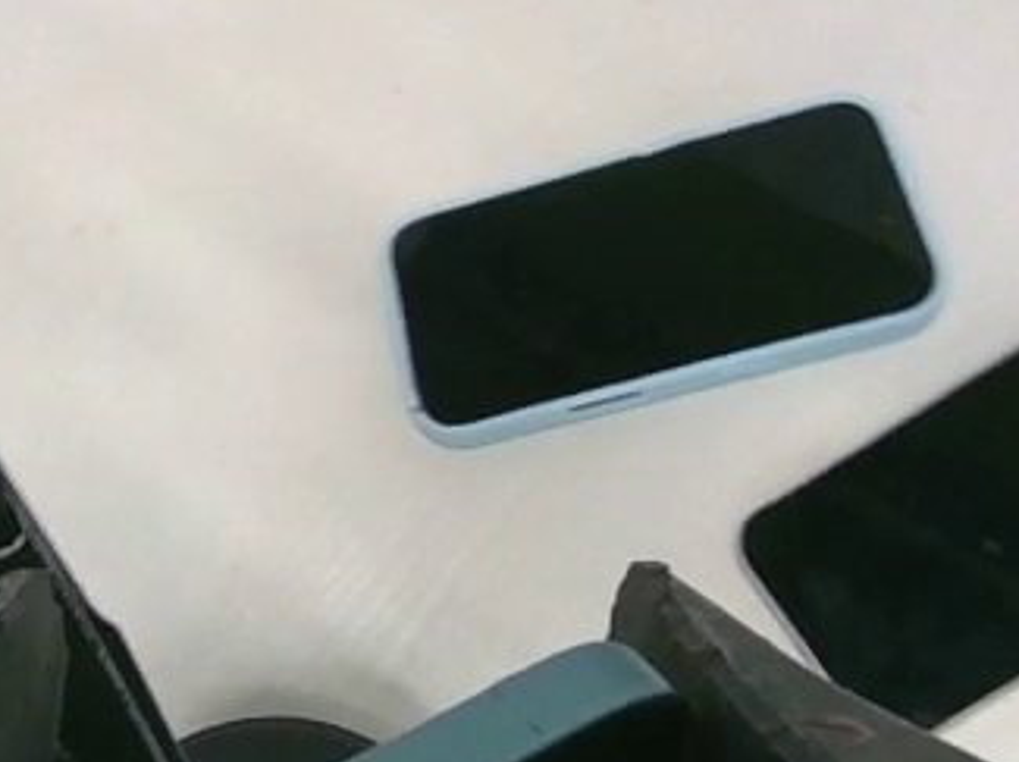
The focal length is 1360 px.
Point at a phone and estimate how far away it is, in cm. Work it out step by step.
Pixel: (716, 261)
Opposite edges: (402, 346), (913, 206)
Size in pixels = √((913 - 402)² + (346 - 206)²) = 530 px
Real size ≈ 15.0 cm
Distance from the camera = focal length · real size / size in pixels = 1360 · 15.0 / 530 = 38.5 cm
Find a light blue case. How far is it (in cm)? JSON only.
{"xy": [901, 324], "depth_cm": 37.0}
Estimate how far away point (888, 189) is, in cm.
38.2
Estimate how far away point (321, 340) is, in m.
0.42
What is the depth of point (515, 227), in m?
0.41
